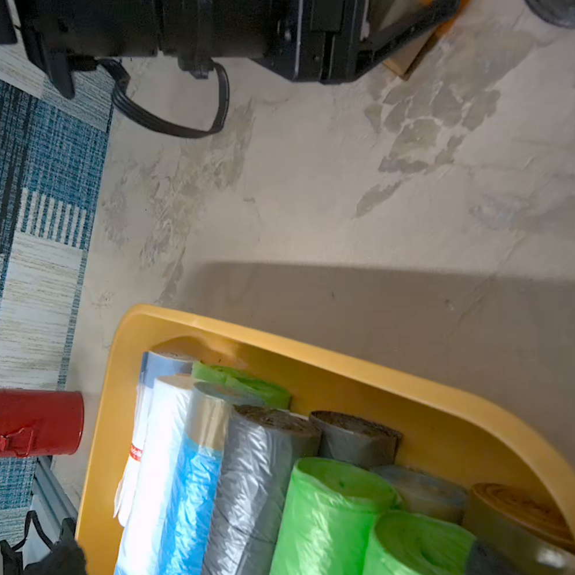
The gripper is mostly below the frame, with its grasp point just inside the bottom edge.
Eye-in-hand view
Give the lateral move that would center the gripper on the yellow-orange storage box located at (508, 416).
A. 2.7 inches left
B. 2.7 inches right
B
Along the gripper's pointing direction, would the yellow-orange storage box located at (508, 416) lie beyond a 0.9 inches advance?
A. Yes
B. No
A
